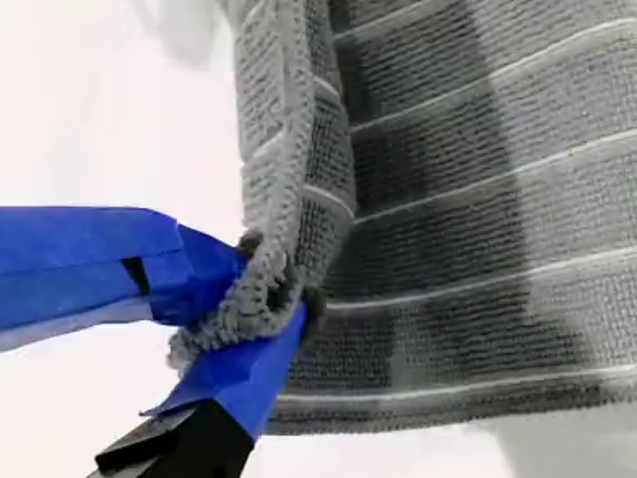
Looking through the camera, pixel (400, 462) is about 0.194 metres away.
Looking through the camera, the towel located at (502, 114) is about 0.166 metres away.
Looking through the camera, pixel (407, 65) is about 0.175 metres away.
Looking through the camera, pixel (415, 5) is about 0.174 metres away.
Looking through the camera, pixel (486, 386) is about 0.170 metres away.
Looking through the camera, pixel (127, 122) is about 0.234 metres away.
